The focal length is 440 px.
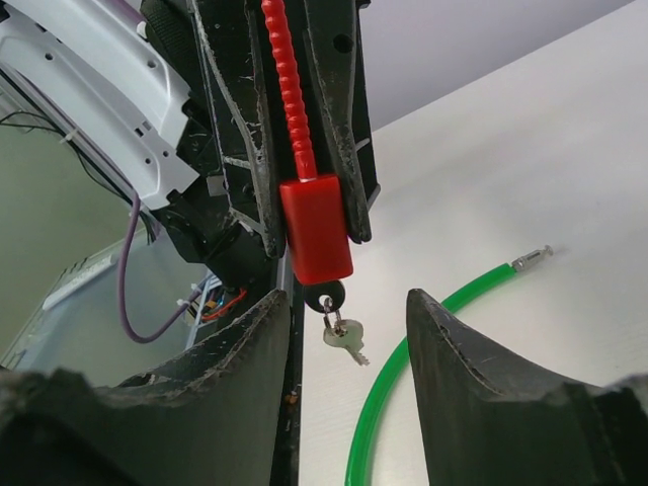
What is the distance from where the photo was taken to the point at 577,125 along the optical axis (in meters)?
0.44

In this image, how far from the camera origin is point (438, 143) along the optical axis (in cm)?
56.1

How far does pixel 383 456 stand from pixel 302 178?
0.789 ft

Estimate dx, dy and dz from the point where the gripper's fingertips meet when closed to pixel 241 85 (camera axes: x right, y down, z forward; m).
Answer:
(-0.037, -0.074, 0.006)

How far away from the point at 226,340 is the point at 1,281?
1.42 metres

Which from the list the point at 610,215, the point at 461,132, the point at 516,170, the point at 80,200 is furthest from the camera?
the point at 80,200

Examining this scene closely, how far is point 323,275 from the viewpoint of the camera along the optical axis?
12.9 cm

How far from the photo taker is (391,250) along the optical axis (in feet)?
1.49

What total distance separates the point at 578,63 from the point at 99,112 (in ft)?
1.80

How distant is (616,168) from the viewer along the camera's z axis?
0.37 meters

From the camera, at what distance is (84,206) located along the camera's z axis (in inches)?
53.47

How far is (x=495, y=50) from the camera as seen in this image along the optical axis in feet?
2.24

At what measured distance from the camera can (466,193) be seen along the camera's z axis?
0.46m

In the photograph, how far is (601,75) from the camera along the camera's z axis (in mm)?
485

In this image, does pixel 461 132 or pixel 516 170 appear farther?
pixel 461 132

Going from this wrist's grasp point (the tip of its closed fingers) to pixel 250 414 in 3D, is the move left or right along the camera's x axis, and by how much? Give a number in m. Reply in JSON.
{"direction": "left", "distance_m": 0.023}

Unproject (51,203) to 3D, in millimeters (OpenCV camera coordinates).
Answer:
(-793, -116, 1306)

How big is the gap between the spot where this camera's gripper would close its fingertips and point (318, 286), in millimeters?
11

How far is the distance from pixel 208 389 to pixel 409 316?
2.93 inches

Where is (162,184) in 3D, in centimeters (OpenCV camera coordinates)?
(-15.4, -5.6, 42.6)

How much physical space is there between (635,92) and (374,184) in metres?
0.41

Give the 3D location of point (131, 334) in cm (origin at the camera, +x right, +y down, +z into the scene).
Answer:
(-19.7, 9.4, 45.7)

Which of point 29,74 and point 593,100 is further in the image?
point 593,100

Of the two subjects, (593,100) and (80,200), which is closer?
(593,100)

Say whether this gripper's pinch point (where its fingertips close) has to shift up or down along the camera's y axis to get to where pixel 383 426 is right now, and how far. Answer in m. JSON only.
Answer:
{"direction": "down", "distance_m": 0.115}

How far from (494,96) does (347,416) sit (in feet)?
1.51

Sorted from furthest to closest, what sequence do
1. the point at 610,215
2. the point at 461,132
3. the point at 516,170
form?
the point at 461,132, the point at 516,170, the point at 610,215
